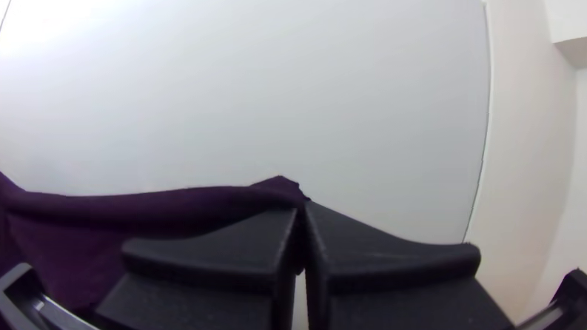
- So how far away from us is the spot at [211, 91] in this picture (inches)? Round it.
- Close to 19 in.
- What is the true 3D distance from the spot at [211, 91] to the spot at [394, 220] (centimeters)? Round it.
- My estimate is 53 cm.
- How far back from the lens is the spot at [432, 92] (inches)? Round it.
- Estimated at 22 in.
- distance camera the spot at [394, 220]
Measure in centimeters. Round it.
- Approximately 61 cm.
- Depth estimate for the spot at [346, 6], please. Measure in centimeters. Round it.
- I'd estimate 48 cm.
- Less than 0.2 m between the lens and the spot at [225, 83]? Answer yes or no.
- no
